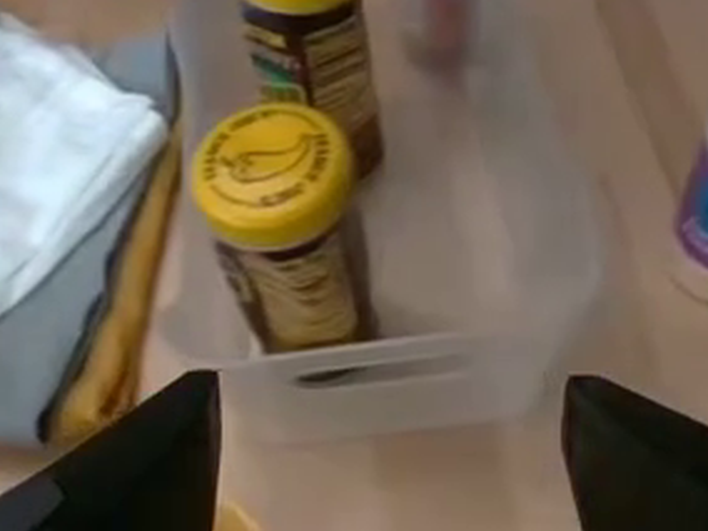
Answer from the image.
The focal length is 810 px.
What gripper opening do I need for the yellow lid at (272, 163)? It's about 1.9 in across.
